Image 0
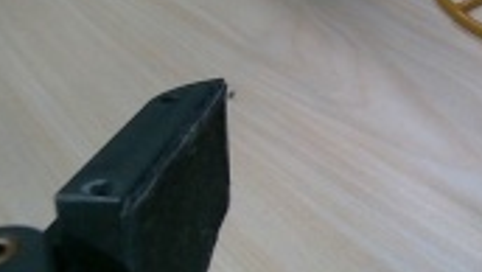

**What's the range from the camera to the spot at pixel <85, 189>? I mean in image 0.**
~7.2 centimetres

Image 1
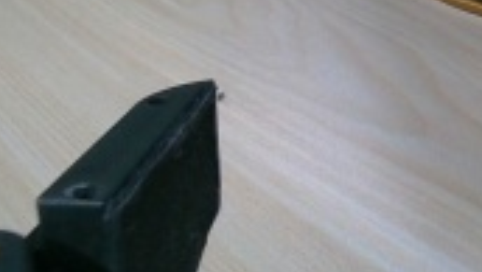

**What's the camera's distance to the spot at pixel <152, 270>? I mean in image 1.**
~7.8 centimetres

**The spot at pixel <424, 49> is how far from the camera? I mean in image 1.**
~22.9 centimetres

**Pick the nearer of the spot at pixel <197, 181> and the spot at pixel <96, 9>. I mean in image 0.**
the spot at pixel <197, 181>

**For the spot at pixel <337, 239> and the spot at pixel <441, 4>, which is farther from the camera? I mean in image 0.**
the spot at pixel <441, 4>

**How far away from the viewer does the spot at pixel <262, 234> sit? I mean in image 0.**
~22.9 centimetres

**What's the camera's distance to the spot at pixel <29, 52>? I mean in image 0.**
~34.4 centimetres

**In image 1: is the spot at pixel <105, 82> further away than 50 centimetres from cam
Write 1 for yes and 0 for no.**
0

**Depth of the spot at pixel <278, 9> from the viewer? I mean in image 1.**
~26.4 centimetres

